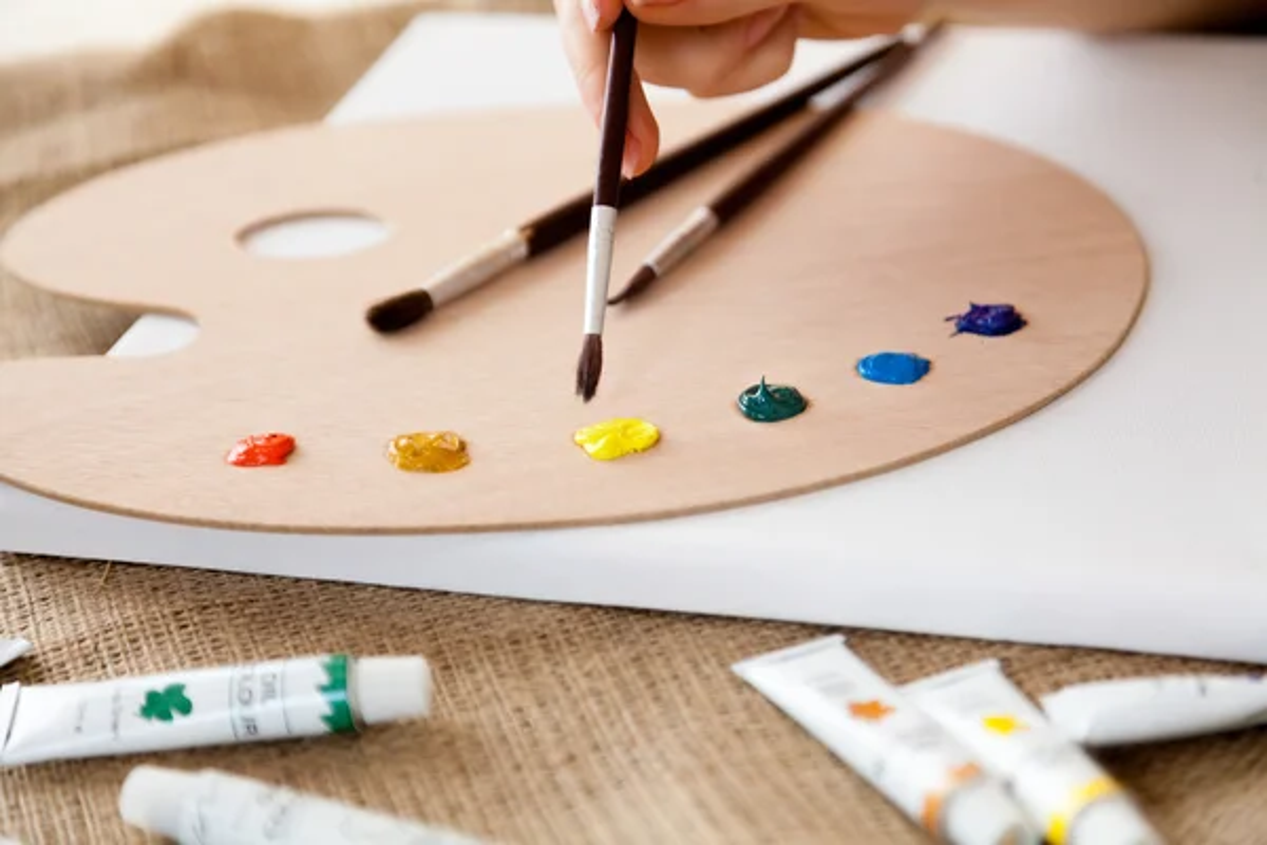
I want to know how far the tube cap at pixel (155,799) is from the camera.
roughly 53.3 cm

Less than 30 cm between the lens and the brush metal ferrule at pixel (598,265)? Yes or no?
no

Give the depth of the brown brush handle at pixel (689,157) relative to the camera.
roughly 76.6 cm

